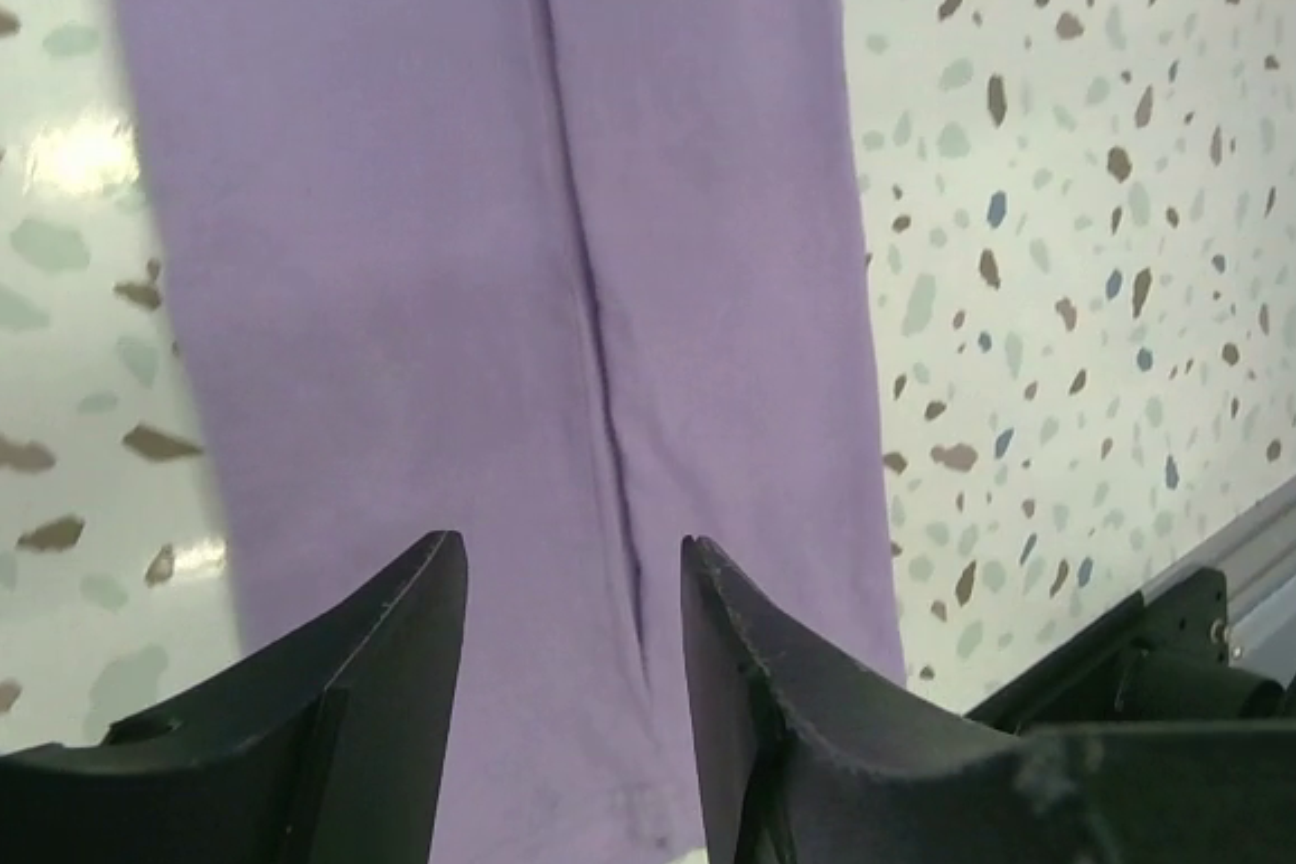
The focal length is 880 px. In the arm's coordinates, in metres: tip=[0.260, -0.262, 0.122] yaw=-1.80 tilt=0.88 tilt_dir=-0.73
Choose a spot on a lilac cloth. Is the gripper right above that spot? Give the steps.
Lilac cloth: pixel (498, 153)
Going straight down, the gripper lands at: (382, 457)
Error right in the image ≈ 0.035 m
Error up in the image ≈ 0.086 m
Image right, in the arm's axes = (cos(yaw), sin(yaw)) = (cos(-1.80), sin(-1.80)) = (-0.227, -0.974)
Image up, in the arm's axes = (-sin(yaw), cos(yaw)) = (0.974, -0.227)
Move = error right × image right + error up × image up = 0.035 × (-0.227, -0.974) + 0.086 × (0.974, -0.227) = (0.076, -0.054) m
Target = tip + move = (0.260, -0.262) + (0.076, -0.054) = (0.336, -0.316) m
Length of the move = √(0.076² + (-0.054)²) = 0.093 m
Lined up (within 0.02 m)? 0.093 ≥ 0.02, so no
